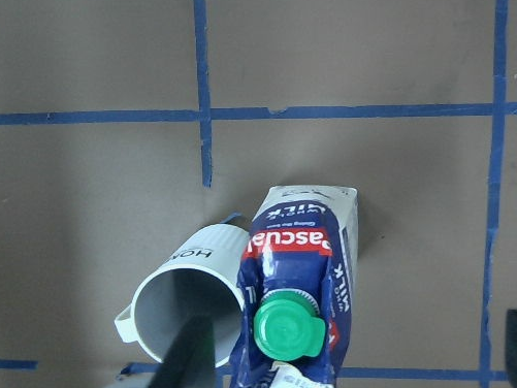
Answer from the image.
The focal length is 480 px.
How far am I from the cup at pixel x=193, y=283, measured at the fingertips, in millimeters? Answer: Around 294 mm to the cup at pixel x=193, y=283.
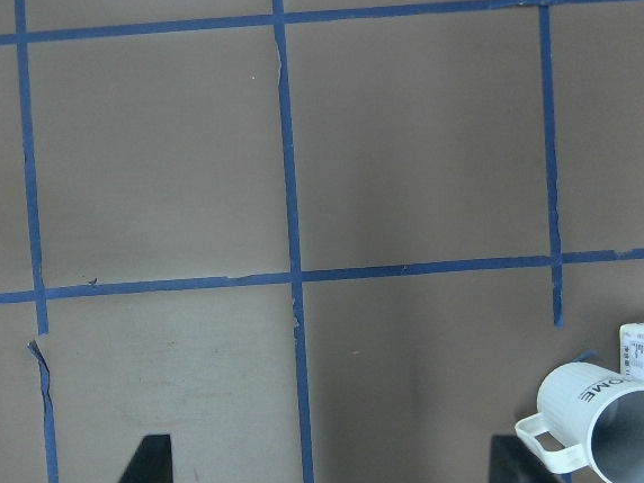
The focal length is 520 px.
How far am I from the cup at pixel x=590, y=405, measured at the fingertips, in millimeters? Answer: Around 336 mm to the cup at pixel x=590, y=405.
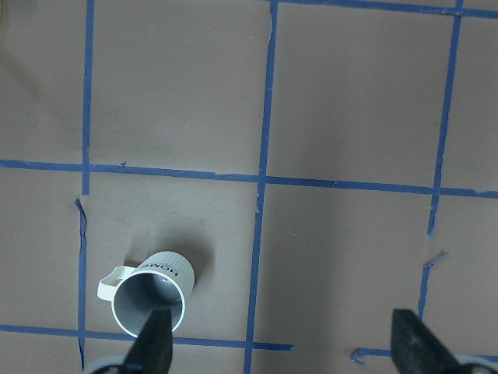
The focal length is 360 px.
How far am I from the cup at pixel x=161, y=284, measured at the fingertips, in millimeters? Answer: Around 382 mm to the cup at pixel x=161, y=284.
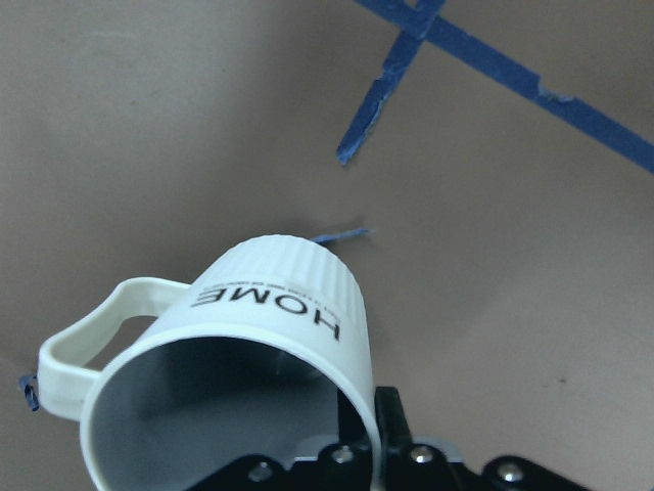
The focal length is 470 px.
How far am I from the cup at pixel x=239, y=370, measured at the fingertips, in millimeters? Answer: Around 75 mm to the cup at pixel x=239, y=370.
